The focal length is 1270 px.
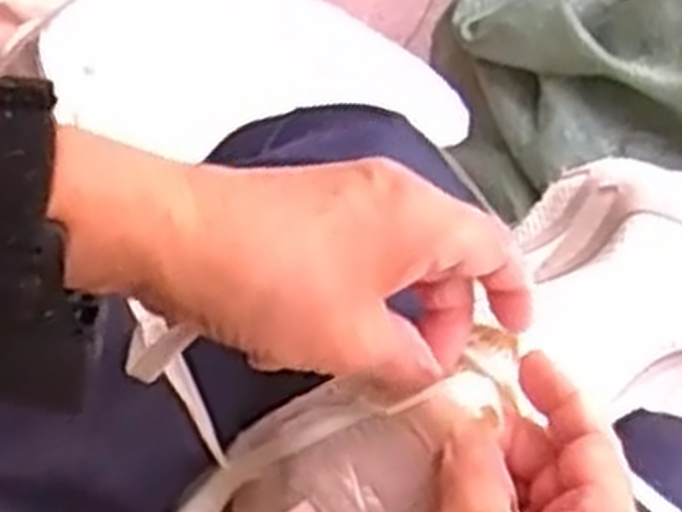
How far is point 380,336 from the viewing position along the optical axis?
0.376 m

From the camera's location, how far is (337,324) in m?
0.356

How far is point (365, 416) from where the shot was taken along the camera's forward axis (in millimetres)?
428

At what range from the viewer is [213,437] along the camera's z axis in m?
0.452

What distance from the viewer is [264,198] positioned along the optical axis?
352 mm

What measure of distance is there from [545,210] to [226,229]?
0.264 metres

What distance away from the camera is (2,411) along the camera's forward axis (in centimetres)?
42.4

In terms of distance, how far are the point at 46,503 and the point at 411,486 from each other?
124mm

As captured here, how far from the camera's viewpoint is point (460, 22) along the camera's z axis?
2.717ft

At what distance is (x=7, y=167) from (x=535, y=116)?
52.5 centimetres

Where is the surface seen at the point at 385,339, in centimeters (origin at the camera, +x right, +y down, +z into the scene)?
(1.3, 2.5, 38.1)

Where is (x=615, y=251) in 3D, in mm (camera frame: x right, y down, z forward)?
(98, -2, 454)

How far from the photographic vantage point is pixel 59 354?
373 millimetres

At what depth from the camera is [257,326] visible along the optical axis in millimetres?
354

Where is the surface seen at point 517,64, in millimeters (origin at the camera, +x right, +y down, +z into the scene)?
(109, -118, 785)

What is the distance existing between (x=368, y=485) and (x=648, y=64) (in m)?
0.425
